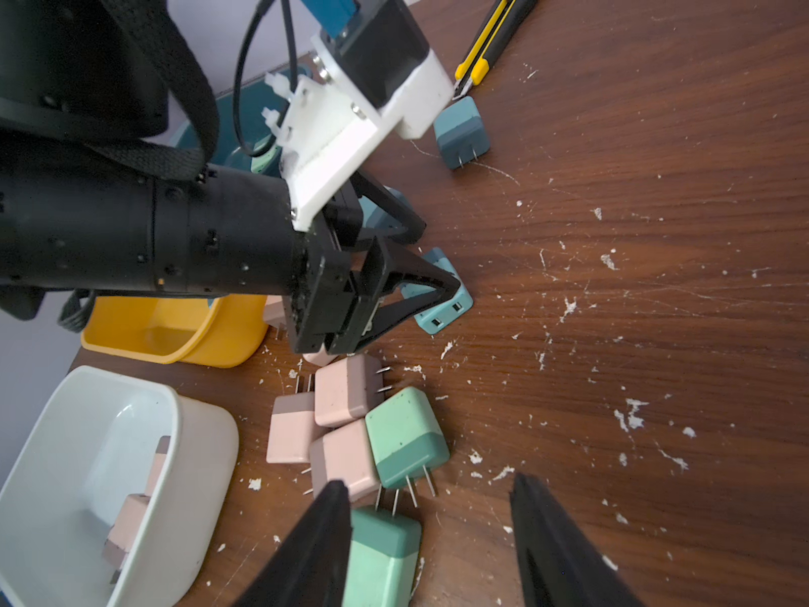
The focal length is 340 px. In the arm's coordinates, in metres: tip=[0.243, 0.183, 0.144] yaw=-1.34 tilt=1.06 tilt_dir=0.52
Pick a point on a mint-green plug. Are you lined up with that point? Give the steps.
Mint-green plug: pixel (381, 561)
Spot straight below the gripper: (523, 510)
Gap right in the picture ≈ -0.076 m
Gap up in the picture ≈ -0.024 m
Picture right, in the arm's axes = (cos(yaw), sin(yaw)) = (cos(-1.34), sin(-1.34)) = (0.229, -0.973)
Picture up, in the arm's axes = (-sin(yaw), cos(yaw)) = (0.973, 0.229)
Move = gap right × picture right + gap up × picture up = -0.076 × (0.229, -0.973) + (-0.024) × (0.973, 0.229) = (-0.041, 0.068) m
New position = tip + move = (0.243, 0.183) + (-0.041, 0.068) = (0.202, 0.251) m
Length of the move = √((-0.041)² + 0.068²) = 0.079 m
Lined up (within 0.02 m)? 0.079 ≥ 0.02, so no
